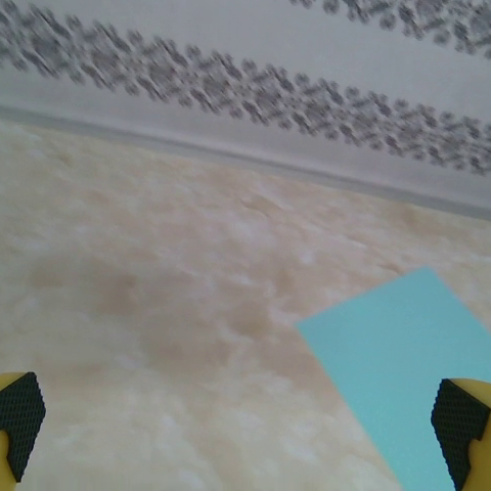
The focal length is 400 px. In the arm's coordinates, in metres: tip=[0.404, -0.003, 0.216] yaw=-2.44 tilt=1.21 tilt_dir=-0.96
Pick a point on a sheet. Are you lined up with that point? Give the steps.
Sheet: at (415, 358)
Going straight down, the gripper lands: below the image
Gap right in the image ≈ 0.218 m
Gap up in the image ≈ 0.135 m
Image right, in the arm's axes = (cos(yaw), sin(yaw)) = (cos(-2.44), sin(-2.44)) = (-0.764, -0.645)
Image up, in the arm's axes = (-sin(yaw), cos(yaw)) = (0.645, -0.764)
Move = gap right * image right + gap up * image up = 0.218 * (-0.764, -0.645) + 0.135 * (0.645, -0.764) = (-0.079, -0.244) m
New position = tip + move = (0.404, -0.003) + (-0.079, -0.244) = (0.325, -0.247) m
Length of the move = sqrt((-0.079)^2 + (-0.244)^2) = 0.256 m
Lined up (within 0.02 m)? 0.256 >= 0.02, so no
